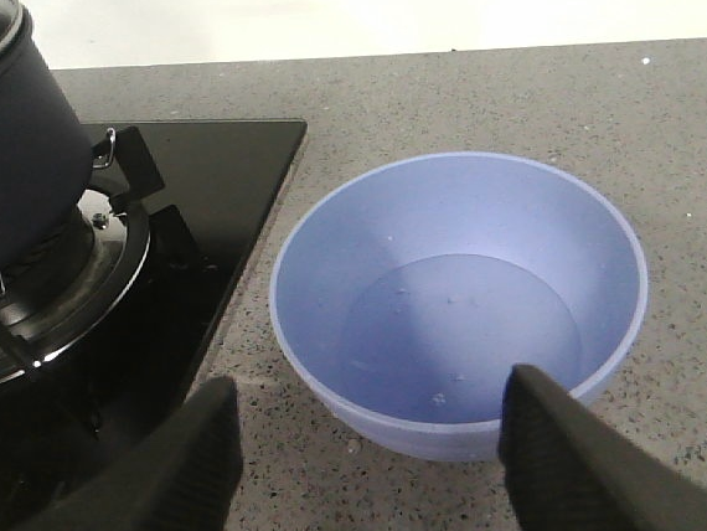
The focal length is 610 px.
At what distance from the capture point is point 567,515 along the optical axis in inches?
3.38

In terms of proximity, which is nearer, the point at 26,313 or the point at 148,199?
the point at 26,313

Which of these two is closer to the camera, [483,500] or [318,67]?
[483,500]

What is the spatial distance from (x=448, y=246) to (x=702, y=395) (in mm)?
135

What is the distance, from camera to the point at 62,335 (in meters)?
0.34

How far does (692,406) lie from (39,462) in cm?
30.0

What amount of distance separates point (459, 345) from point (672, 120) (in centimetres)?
23.2

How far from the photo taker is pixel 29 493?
28.8cm

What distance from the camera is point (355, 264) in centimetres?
31.0

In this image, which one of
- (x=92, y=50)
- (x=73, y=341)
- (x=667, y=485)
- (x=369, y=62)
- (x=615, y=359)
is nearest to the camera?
(x=667, y=485)

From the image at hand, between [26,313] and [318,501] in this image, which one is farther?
[26,313]

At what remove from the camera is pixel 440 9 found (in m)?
0.49

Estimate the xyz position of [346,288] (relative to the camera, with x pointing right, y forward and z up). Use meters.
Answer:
(-0.003, 0.307, -0.012)

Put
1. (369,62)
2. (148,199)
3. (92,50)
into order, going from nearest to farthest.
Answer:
(148,199) → (369,62) → (92,50)

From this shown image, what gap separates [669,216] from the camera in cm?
33.8

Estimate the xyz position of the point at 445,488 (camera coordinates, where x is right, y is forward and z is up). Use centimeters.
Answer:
(3.9, 25.7, -9.3)

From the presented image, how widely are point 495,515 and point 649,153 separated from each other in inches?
9.86

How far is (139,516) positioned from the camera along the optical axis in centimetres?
7.1

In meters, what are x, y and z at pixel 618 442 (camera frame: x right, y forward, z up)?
(0.037, 0.084, -0.025)

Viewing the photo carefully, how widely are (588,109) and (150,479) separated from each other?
1.351 ft

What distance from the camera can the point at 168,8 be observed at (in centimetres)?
53.3

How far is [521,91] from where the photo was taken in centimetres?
44.7

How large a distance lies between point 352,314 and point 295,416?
0.06 meters
